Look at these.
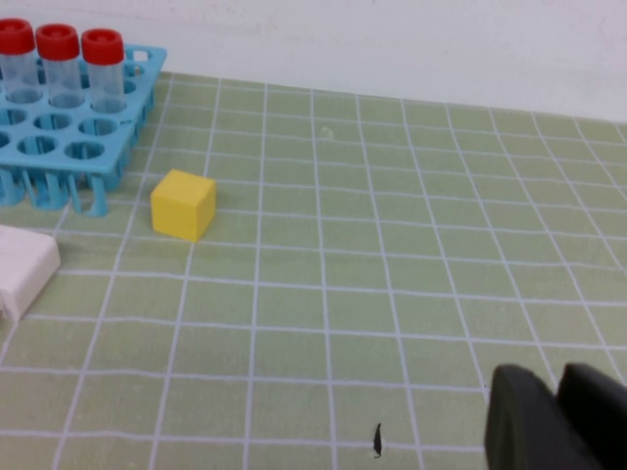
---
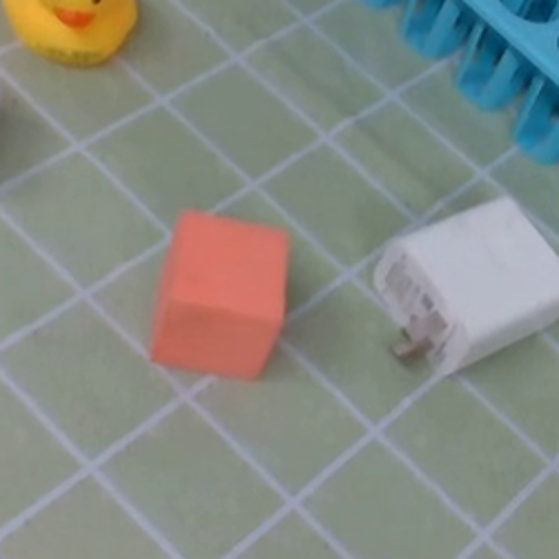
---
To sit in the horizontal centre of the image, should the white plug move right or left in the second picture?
left
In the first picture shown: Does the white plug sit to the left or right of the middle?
left
